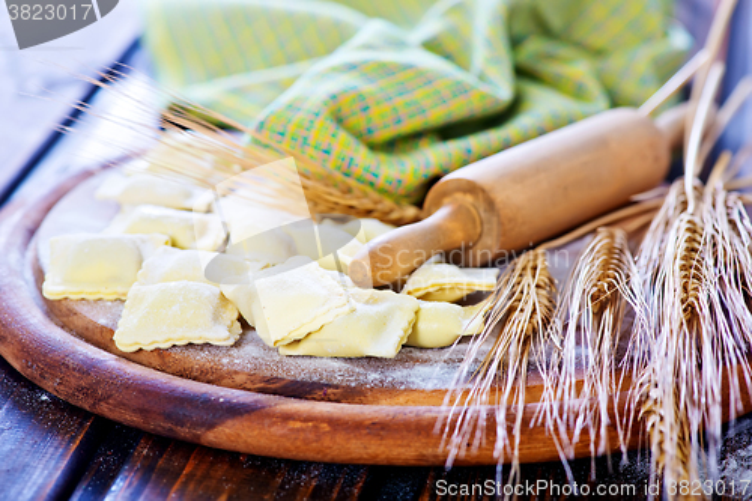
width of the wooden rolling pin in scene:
3.8 centimetres
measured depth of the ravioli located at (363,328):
30.5 centimetres
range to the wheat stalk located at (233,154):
36.8 centimetres
